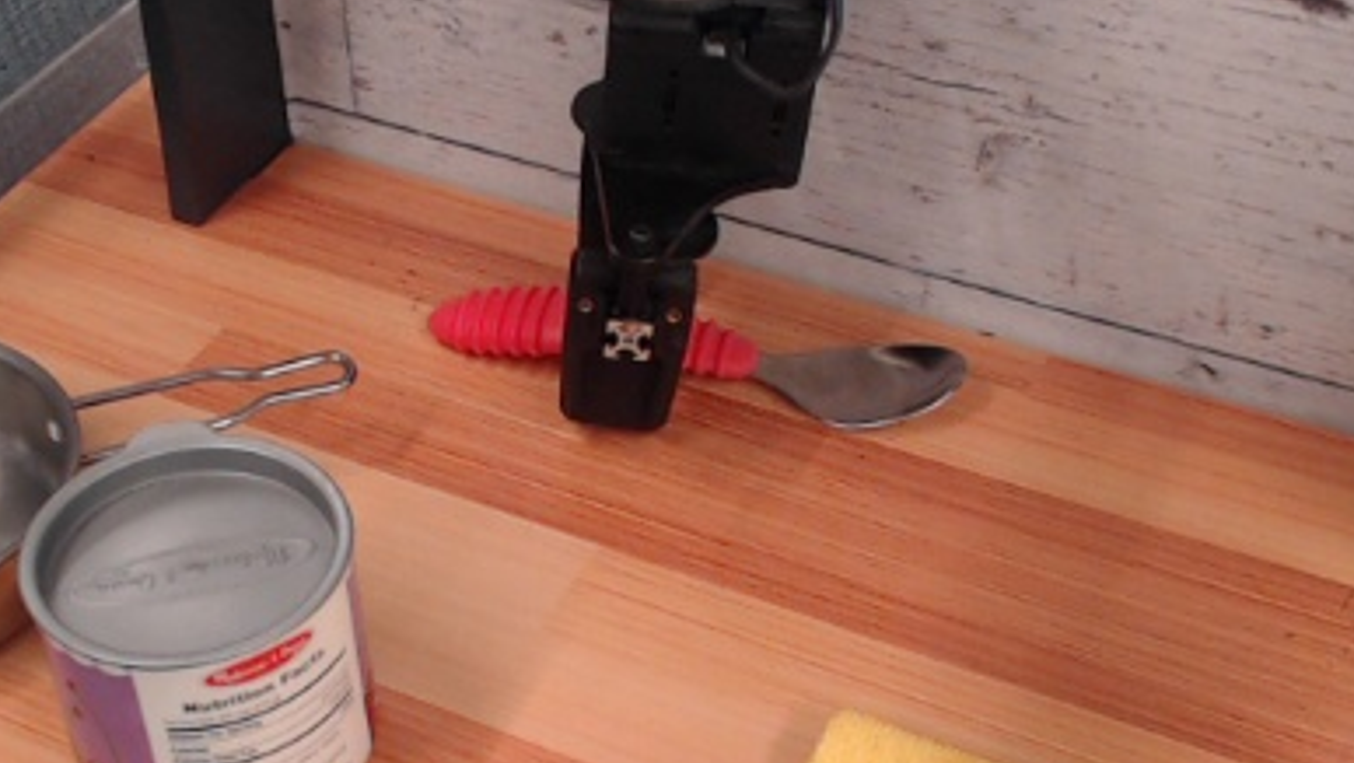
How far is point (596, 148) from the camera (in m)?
0.485
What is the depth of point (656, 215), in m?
0.465
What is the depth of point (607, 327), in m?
0.481
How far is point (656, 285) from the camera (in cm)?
47.2
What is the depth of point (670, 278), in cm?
47.3
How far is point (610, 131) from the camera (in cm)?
47.6
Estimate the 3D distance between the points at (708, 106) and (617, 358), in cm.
6.3
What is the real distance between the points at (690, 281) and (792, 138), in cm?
3.9
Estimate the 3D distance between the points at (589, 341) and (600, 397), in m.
0.025
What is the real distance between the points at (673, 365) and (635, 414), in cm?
2.5
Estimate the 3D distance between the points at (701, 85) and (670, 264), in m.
0.039
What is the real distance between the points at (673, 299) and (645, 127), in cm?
3.9
